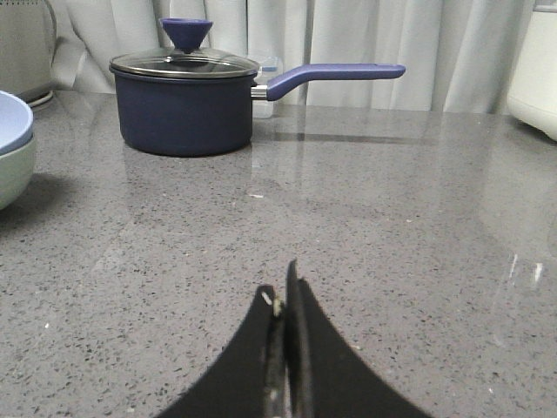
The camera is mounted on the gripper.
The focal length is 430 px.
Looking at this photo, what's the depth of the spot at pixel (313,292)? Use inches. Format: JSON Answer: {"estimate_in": 10.4}
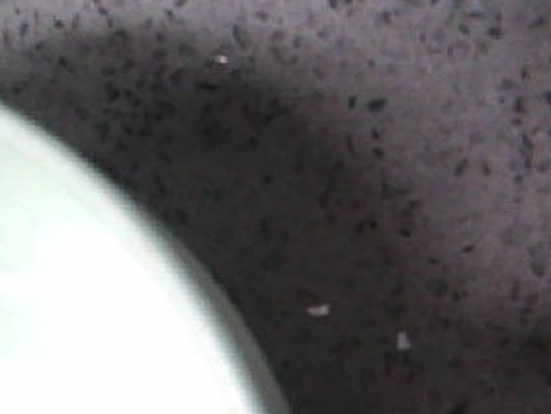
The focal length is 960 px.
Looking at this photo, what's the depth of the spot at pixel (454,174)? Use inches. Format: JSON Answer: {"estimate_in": 5.8}
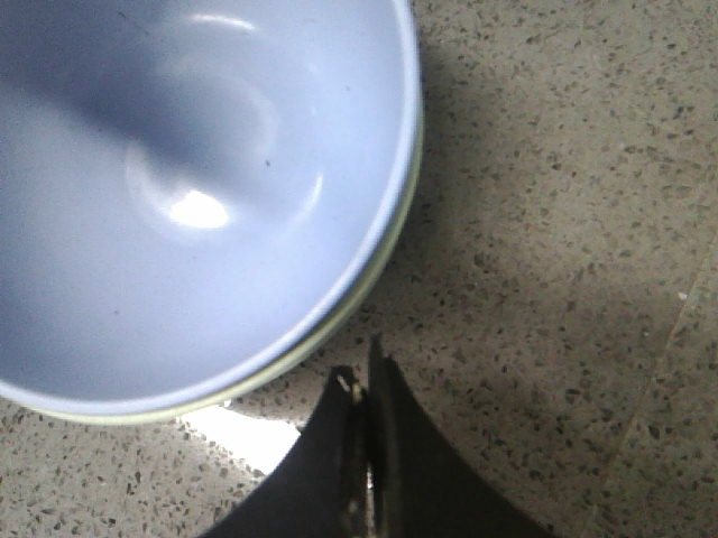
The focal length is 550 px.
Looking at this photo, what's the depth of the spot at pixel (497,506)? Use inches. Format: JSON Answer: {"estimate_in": 2.6}
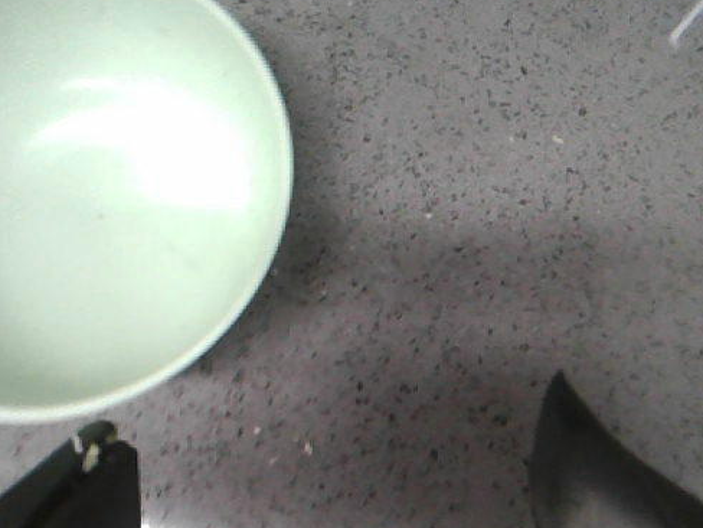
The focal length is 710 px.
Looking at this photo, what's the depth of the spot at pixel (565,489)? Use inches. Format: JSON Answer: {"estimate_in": 4.0}
